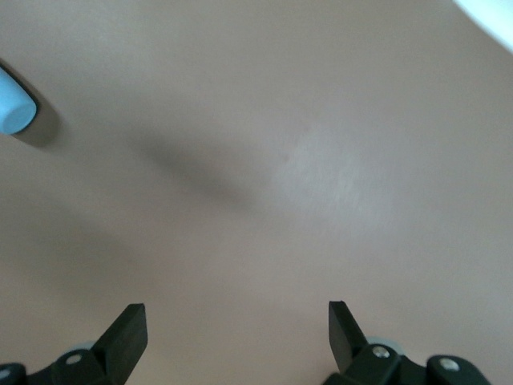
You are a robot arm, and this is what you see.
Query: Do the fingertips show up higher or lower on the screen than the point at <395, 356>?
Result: The fingertips are higher in the frame.
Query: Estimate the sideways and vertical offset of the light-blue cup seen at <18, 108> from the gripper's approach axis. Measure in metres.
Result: You'd move 0.263 metres left and 0.135 metres up.
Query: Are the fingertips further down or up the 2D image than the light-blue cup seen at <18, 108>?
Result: The fingertips are further down in the 2D image.
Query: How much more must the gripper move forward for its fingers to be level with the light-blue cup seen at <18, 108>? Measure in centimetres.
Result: 20.9 centimetres or so.
